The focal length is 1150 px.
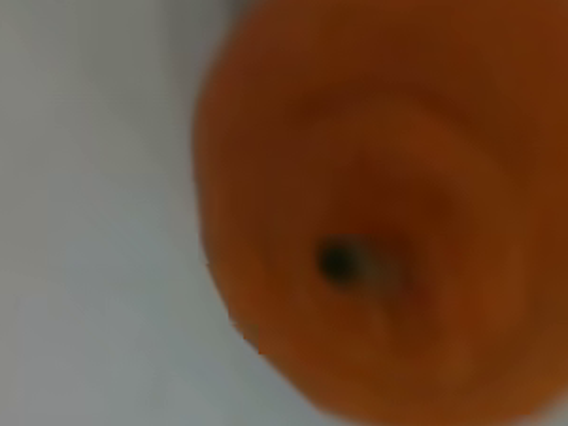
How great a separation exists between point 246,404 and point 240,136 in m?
0.06

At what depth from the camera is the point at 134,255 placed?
22.9 cm

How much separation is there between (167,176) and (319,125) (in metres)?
0.03

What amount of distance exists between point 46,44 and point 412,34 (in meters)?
0.07

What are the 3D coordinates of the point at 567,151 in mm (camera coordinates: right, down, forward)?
(52, -11, 208)

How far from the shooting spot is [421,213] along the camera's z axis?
0.21 metres

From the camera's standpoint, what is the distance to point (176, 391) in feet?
0.77

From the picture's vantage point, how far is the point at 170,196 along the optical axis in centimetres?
22.6

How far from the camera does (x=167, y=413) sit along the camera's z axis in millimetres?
237

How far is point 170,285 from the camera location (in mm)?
231

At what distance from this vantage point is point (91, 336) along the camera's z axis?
23.4cm

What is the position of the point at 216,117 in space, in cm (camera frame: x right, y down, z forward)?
(-1.3, -1.8, 21.9)

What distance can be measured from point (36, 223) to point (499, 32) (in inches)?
3.74

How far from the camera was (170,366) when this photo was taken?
0.770 feet

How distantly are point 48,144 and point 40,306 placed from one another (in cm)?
3.3

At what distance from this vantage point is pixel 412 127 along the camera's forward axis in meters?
0.20

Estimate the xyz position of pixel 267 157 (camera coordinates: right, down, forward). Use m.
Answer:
(-0.003, -0.010, 0.213)
